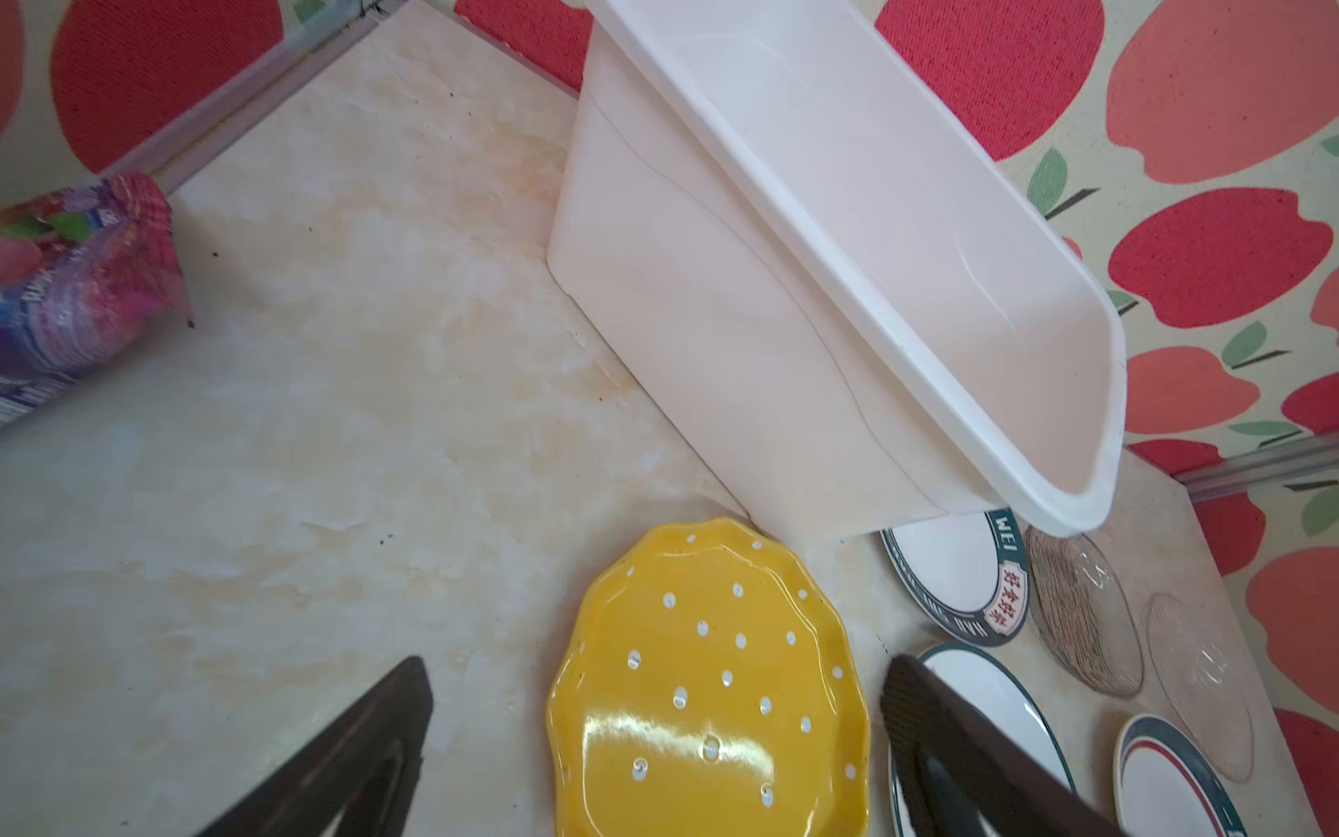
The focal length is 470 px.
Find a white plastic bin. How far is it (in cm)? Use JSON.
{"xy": [862, 326], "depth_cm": 19.0}
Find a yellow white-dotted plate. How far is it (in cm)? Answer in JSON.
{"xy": [708, 719], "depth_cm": 26.4}
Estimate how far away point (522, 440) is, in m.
0.287
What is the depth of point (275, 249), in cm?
27.0
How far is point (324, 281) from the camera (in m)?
0.274
